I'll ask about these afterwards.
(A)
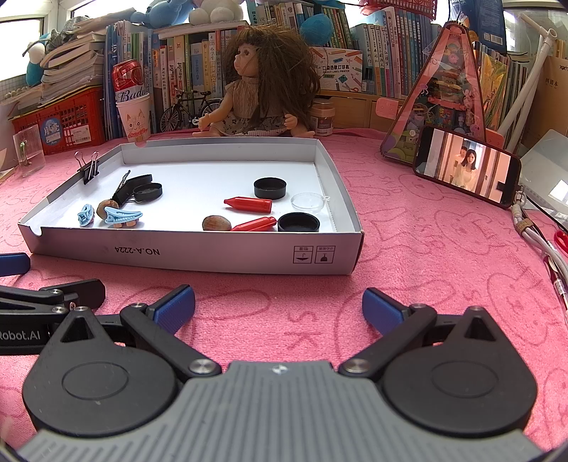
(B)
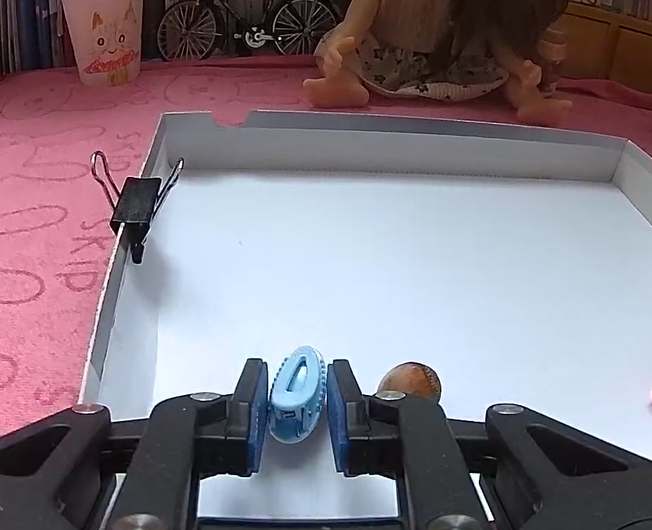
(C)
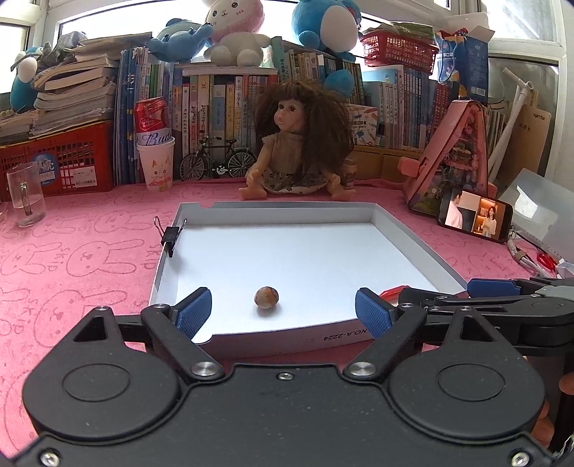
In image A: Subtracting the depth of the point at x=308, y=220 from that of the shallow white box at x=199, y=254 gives -53mm.
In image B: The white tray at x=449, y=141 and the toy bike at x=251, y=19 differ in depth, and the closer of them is the white tray.
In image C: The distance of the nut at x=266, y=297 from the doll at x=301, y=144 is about 338mm.
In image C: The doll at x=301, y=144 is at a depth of 482mm.
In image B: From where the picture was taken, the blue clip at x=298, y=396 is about 154mm away.
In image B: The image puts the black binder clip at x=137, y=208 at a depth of 195mm.
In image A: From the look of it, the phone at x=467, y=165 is 298mm from the camera.
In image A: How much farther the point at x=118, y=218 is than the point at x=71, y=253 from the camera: 41mm.
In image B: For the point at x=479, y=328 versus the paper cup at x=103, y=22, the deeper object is the paper cup at x=103, y=22.
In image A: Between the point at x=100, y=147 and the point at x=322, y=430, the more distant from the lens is the point at x=100, y=147.
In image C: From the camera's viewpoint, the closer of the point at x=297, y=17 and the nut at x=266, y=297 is the nut at x=266, y=297.
